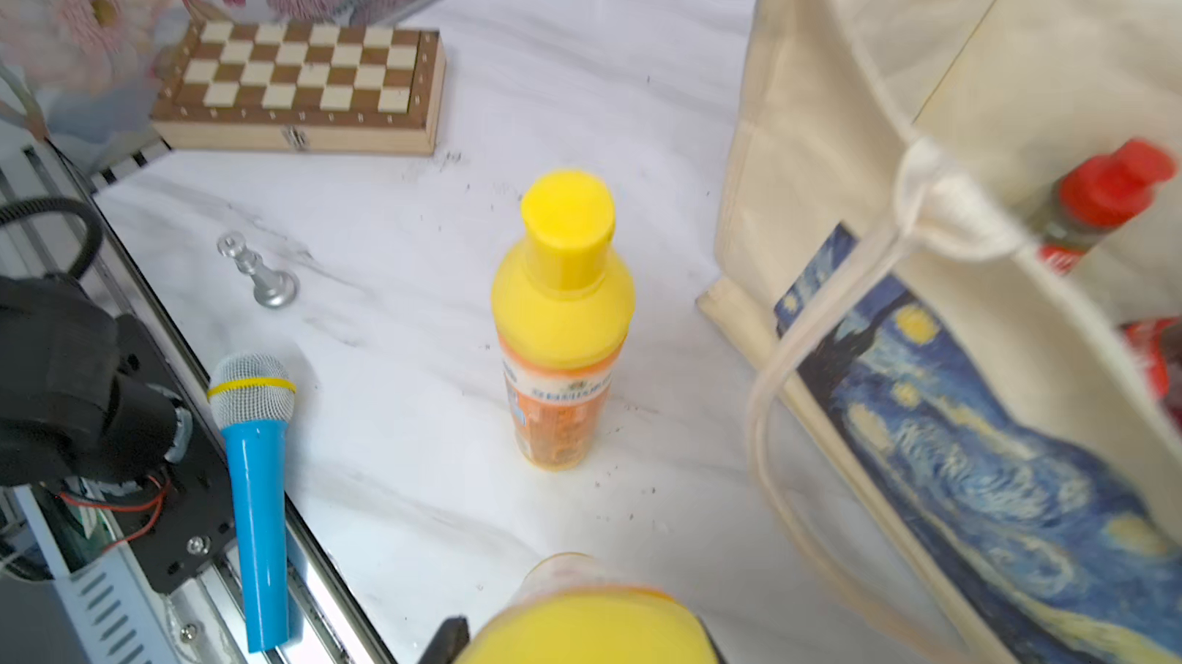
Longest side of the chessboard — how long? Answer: 10 in.
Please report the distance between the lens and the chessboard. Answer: 18 in.
